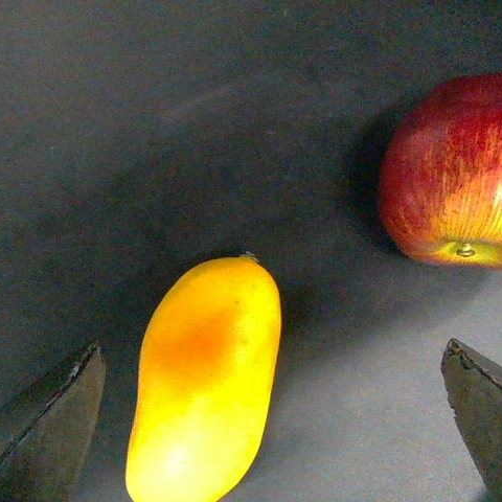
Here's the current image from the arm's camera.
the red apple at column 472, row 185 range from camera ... 15.0 cm
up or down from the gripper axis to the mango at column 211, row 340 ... down
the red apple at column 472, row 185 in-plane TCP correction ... 8.0 cm to the right; 1.7 cm up
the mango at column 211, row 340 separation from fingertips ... 7.2 cm
